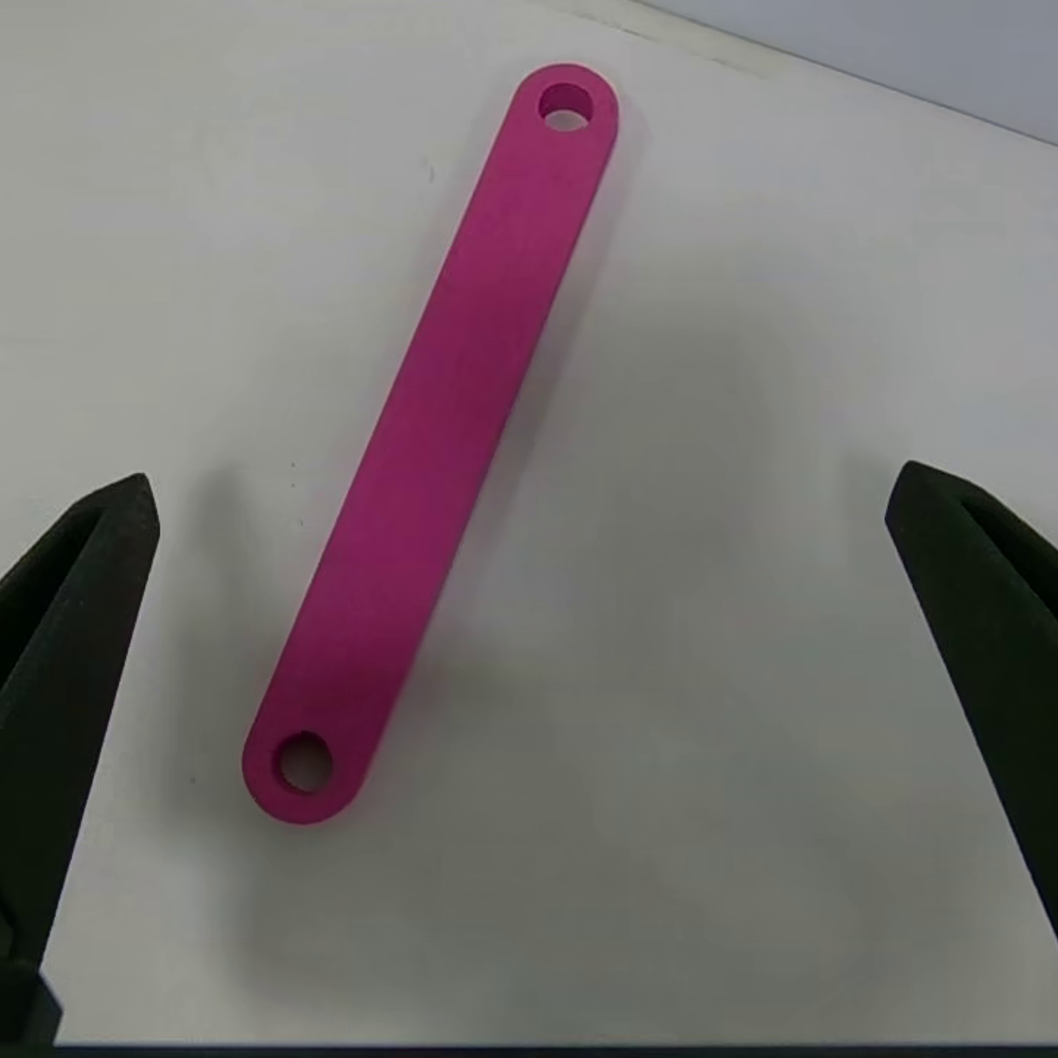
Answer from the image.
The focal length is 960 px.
Quick check: width of the spare pink bar at x=431, y=441? Tell me briefly. Answer: Looks like 19 mm.
If you measured the spare pink bar at x=431, y=441 with a tape, what would you get along its longest side? Tell me briefly. Answer: Around 132 mm, longest side.
